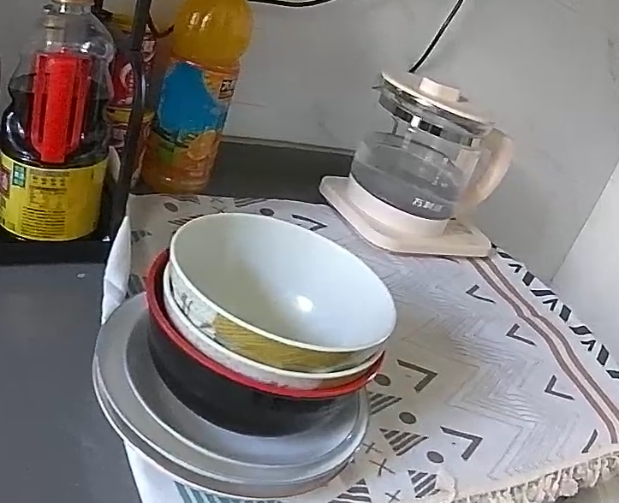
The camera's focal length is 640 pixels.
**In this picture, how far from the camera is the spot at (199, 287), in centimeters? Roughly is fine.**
Around 45 cm.

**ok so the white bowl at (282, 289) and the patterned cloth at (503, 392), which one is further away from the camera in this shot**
The patterned cloth.

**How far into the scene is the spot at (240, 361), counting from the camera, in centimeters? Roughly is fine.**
Around 37 cm.

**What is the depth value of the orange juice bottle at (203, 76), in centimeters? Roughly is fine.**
Around 69 cm.

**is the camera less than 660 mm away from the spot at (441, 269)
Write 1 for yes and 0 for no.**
0

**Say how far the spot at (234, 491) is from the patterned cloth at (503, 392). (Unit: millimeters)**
Around 378 mm.

